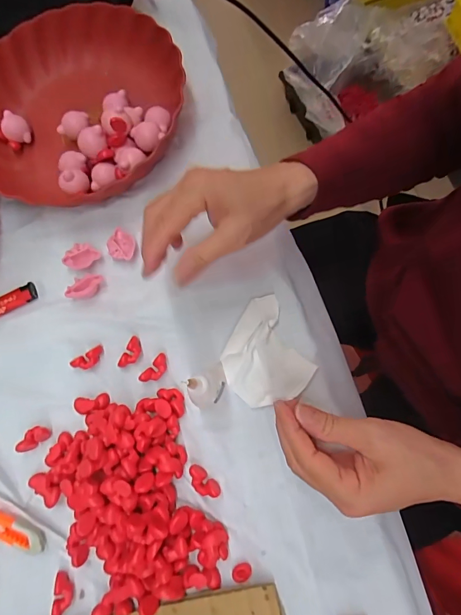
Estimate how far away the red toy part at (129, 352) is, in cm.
35.0
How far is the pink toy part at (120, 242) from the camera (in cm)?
37.8
